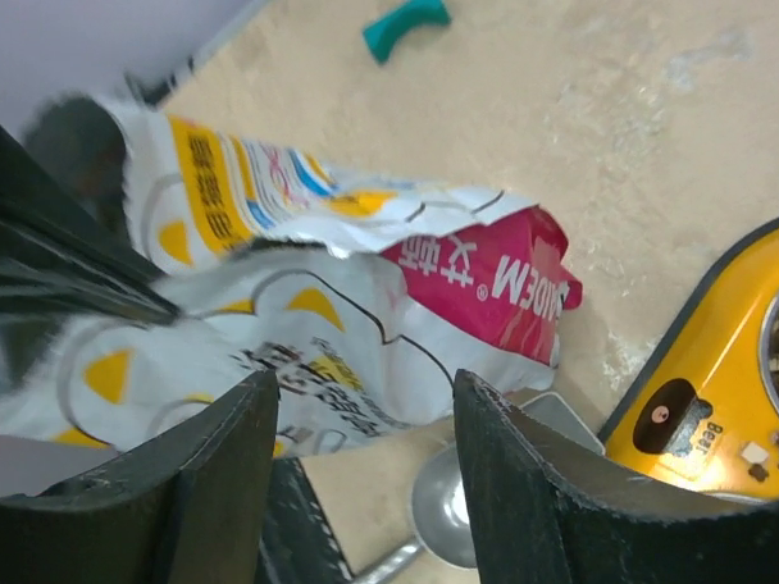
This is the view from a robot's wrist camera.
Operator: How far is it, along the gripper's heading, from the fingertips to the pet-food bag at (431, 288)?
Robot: 8.9 cm
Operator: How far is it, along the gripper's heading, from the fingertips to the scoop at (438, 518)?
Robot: 9.1 cm
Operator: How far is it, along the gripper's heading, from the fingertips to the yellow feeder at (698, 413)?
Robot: 9.9 cm
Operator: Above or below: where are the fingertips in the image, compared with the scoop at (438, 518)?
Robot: Above
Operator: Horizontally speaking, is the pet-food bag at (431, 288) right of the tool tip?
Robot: Yes
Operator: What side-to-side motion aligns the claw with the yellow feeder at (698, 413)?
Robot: 19.8 cm right
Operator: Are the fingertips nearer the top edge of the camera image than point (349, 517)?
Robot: Yes
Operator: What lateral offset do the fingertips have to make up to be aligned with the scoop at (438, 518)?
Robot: 5.5 cm right
